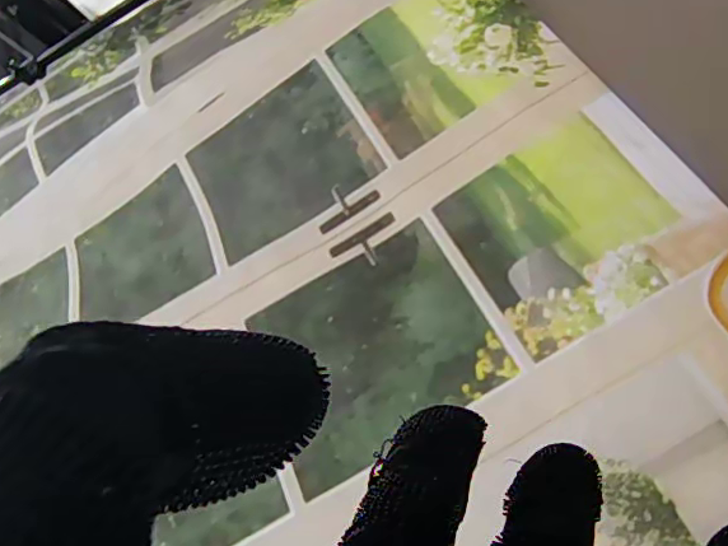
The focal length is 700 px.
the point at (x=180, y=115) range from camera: 916 mm.
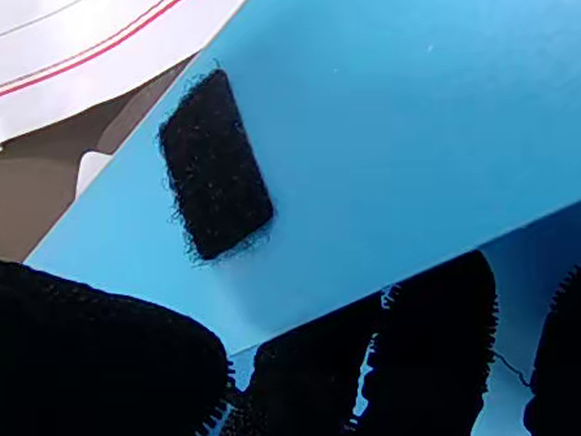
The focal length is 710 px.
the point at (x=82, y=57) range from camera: 235 mm.
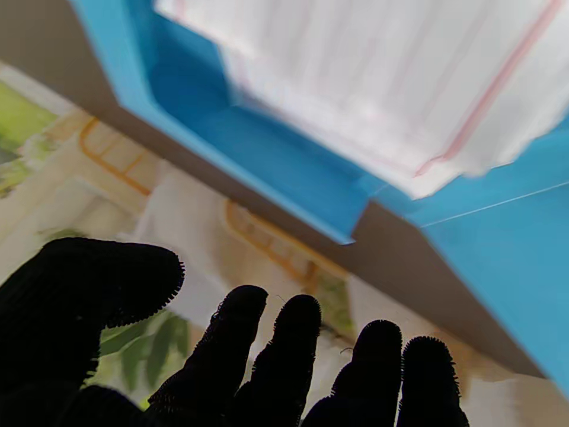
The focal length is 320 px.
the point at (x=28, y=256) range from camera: 430 mm.
